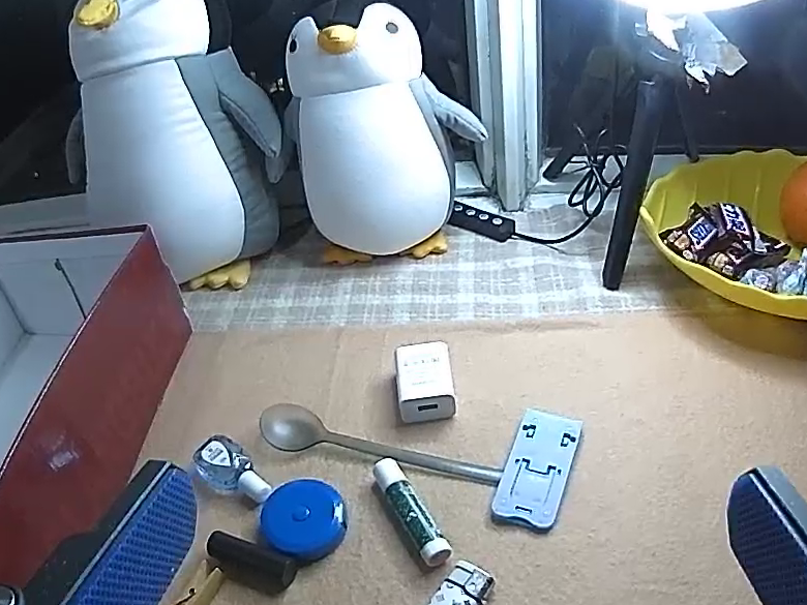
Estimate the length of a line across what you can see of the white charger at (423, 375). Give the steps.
Actual size: about 5.2 cm
Edges: (419, 343), (429, 420)
Apparent size = sqrt((429 - 419)^2 + (420 - 343)^2) = 78 px
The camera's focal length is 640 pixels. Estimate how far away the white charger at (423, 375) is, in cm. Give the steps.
Distance = focal length * actual size / apparent size = 640 * 5.2 / 78 = 42.7 cm
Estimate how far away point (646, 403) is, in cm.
39.9
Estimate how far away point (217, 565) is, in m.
0.321
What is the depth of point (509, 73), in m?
0.506
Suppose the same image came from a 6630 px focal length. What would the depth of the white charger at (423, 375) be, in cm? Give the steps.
Distance = focal length * actual size / apparent size = 6630 * 5.2 / 78 = 442.0 cm
